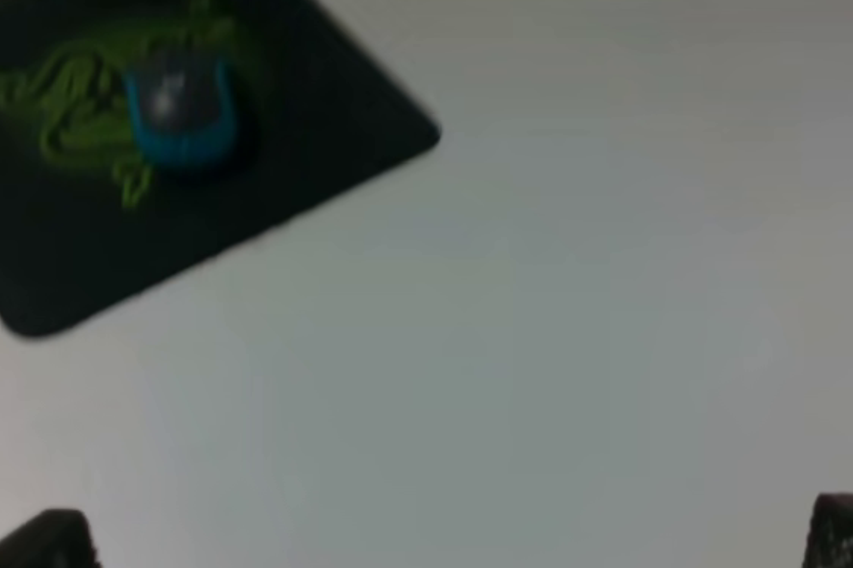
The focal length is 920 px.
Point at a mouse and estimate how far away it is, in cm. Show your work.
Pixel: (178, 90)
Edges: (173, 52), (192, 169)
Size in the image = √((192 - 173)² + (169 - 52)²) = 119 px
Real size ≈ 6.4 cm
Depth = focal length · real size / size in the image = 920 · 6.4 / 119 = 49.5 cm
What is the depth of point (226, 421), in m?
0.417
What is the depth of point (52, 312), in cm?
45.5
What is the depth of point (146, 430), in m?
0.415
